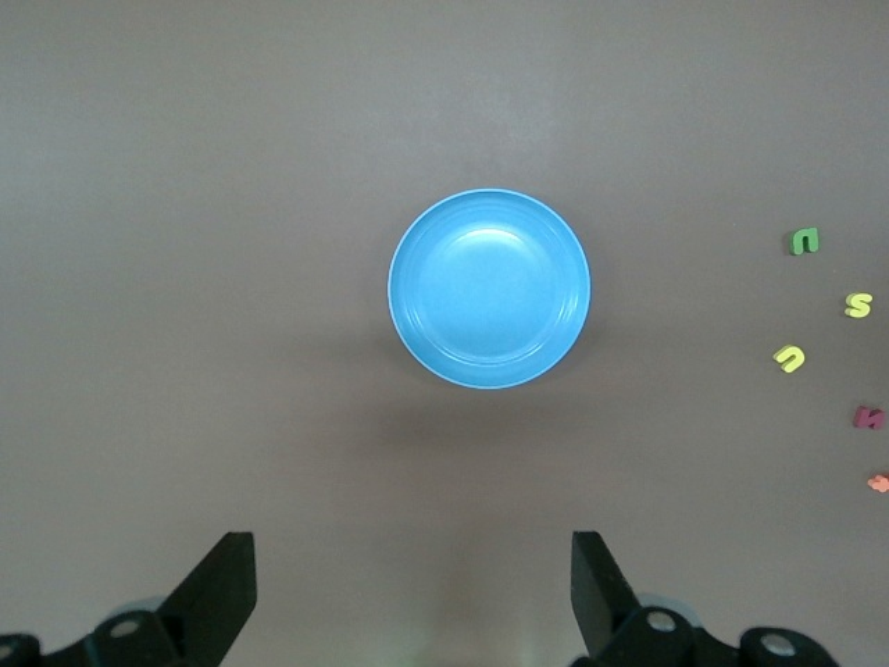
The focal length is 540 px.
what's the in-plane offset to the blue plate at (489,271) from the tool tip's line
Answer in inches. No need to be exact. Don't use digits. Two inches to the right / four inches up
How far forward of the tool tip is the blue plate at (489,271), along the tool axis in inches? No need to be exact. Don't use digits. Fifteen inches
